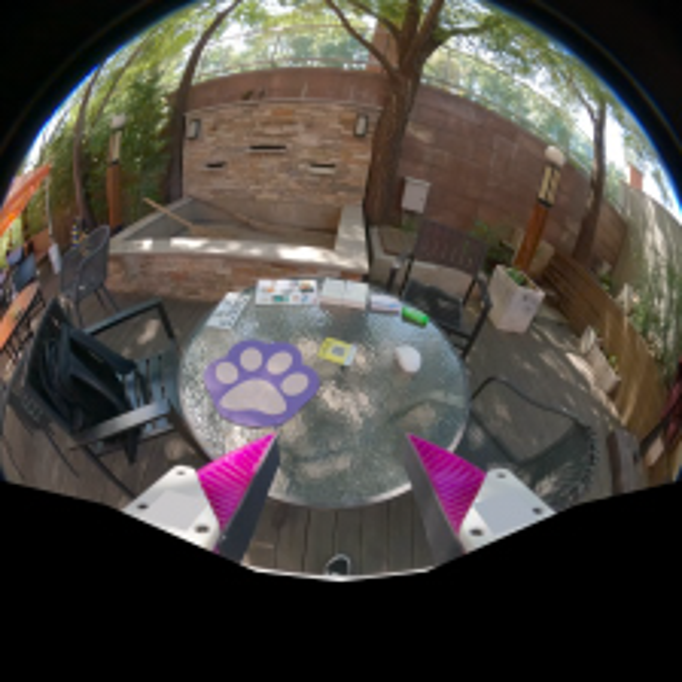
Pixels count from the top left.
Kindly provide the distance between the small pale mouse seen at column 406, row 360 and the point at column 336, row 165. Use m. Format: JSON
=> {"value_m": 3.026}
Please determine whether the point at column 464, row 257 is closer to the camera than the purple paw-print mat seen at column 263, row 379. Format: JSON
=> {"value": false}
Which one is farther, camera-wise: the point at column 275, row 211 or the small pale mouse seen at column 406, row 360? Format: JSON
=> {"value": "point at column 275, row 211"}
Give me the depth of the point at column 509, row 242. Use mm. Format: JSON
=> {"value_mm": 3349}
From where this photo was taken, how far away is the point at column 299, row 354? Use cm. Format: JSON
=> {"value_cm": 68.1}
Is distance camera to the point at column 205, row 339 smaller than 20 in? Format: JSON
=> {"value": false}
